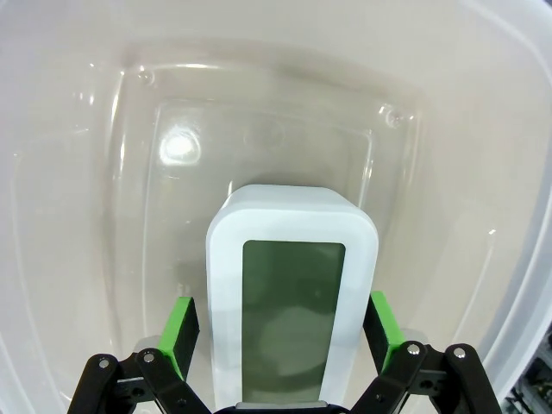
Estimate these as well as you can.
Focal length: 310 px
The 3D distance between the surface at <497, 23> and the surface at <244, 71> comes to 16 centimeters.
Looking through the camera, the surface at <53, 352> is about 19 centimeters away.
Out of the surface at <244, 71> and the surface at <335, 272>, the one further from the camera is the surface at <244, 71>.
The distance between the lens and the surface at <192, 184> is 16 centimeters.
